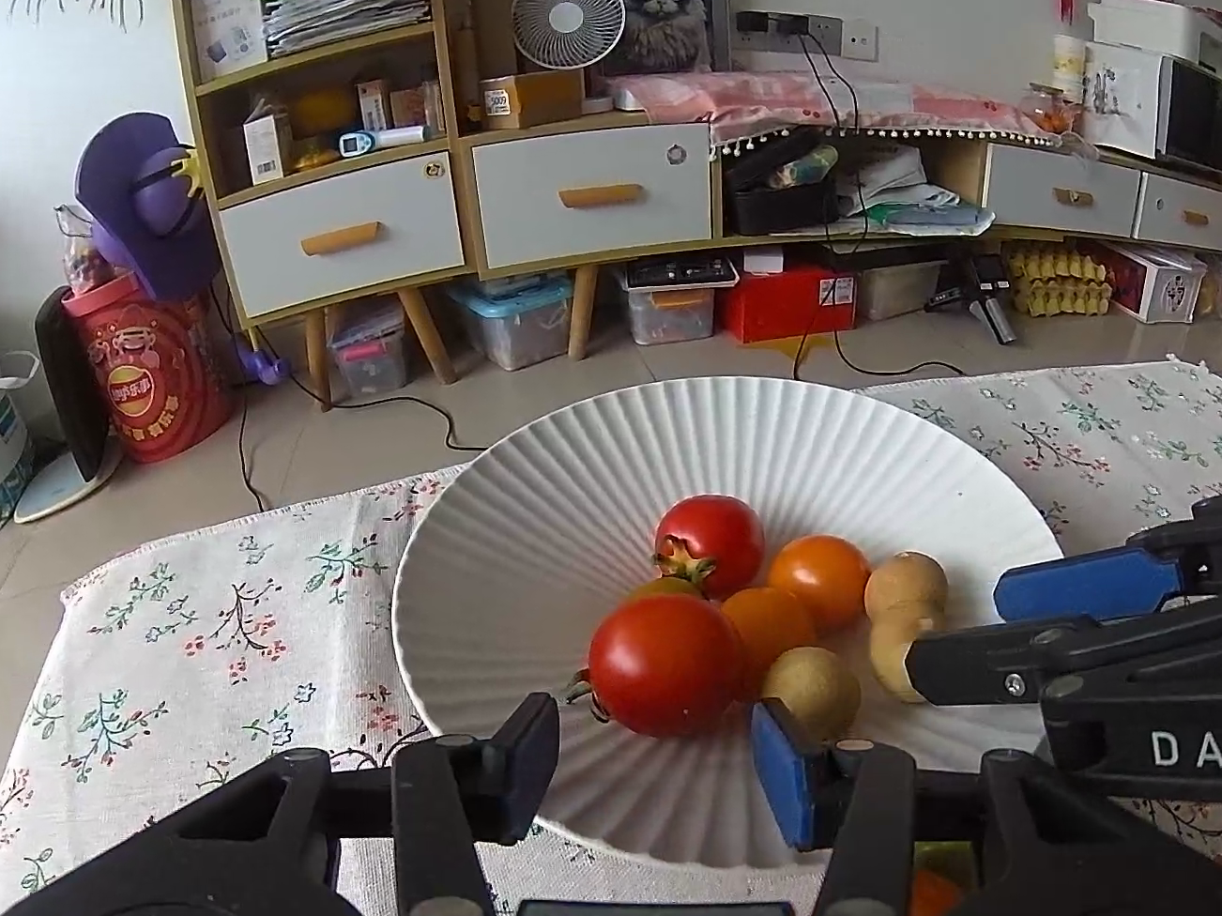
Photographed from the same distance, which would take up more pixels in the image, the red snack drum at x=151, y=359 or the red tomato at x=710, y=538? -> the red snack drum
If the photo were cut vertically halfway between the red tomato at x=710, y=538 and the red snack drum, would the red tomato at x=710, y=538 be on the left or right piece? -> right
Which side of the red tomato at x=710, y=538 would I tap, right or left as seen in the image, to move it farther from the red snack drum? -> left
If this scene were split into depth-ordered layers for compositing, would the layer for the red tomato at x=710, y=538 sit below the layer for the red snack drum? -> no
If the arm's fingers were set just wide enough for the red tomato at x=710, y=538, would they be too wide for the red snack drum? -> no
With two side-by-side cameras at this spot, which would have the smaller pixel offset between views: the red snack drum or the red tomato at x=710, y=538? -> the red snack drum
